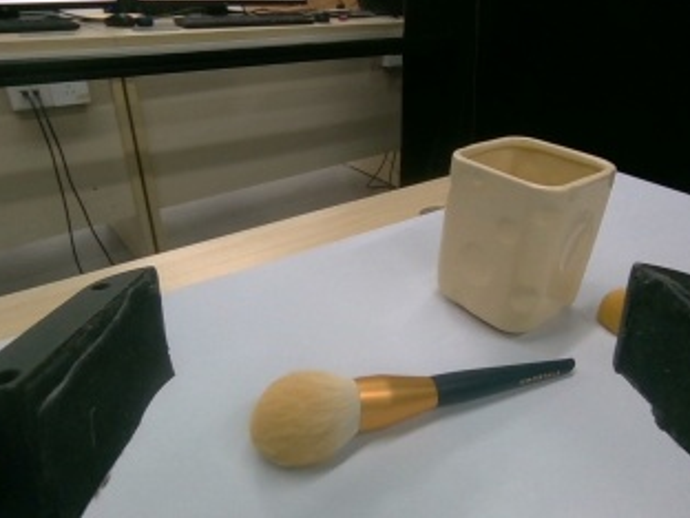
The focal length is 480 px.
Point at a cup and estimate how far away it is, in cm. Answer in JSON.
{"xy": [529, 187], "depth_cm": 26.7}
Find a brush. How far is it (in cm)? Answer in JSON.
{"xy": [317, 406], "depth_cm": 22.5}
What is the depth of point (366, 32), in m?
1.241
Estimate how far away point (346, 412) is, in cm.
23.0
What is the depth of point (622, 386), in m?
0.284
